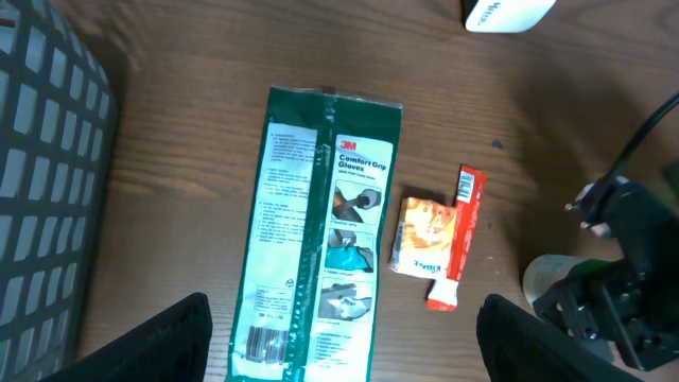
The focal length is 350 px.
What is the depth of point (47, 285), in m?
0.23
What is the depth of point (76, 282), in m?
0.27
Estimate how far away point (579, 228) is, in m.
0.40
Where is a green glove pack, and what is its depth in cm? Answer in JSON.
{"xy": [302, 333], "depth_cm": 32.1}
